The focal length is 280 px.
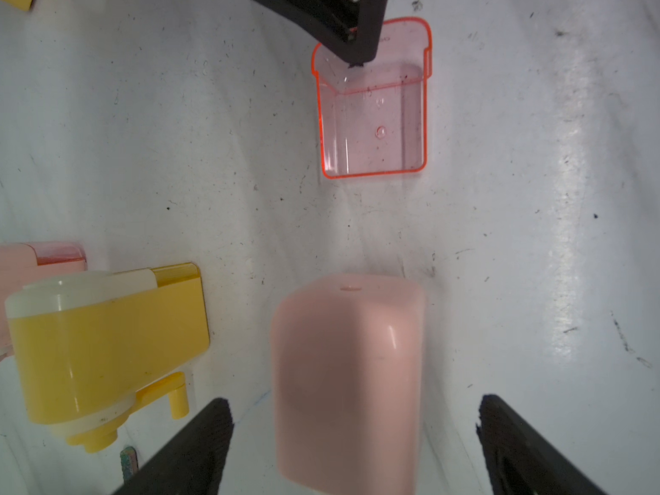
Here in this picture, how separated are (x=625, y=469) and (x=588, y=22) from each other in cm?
19.7

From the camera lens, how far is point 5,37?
24.1 centimetres

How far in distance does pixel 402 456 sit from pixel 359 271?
3.51 inches

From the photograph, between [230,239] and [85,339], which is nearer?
[85,339]

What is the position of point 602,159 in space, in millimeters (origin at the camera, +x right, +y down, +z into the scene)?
(124, -38, 125)

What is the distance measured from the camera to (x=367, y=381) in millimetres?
88

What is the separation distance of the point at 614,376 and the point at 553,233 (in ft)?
0.228

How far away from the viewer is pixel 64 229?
241 mm

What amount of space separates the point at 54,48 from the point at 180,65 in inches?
4.78

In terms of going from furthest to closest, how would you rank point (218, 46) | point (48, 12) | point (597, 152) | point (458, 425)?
point (48, 12) > point (218, 46) > point (458, 425) > point (597, 152)

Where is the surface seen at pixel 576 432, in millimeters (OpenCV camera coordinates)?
(123, 86, 138)

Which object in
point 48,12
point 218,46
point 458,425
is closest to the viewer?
point 458,425

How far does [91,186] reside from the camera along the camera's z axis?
0.226 metres

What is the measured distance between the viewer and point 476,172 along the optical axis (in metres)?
0.142

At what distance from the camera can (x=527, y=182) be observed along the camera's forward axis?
0.135m

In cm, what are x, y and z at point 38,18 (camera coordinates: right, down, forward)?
(-22.6, -16.6, 22.8)

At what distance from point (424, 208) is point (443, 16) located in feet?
0.294

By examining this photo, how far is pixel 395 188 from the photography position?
15.5cm

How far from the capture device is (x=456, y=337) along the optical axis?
152mm

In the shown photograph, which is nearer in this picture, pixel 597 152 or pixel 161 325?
pixel 597 152

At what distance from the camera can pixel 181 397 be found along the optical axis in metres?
0.194

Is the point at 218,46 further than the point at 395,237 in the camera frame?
Yes

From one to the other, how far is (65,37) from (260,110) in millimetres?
178
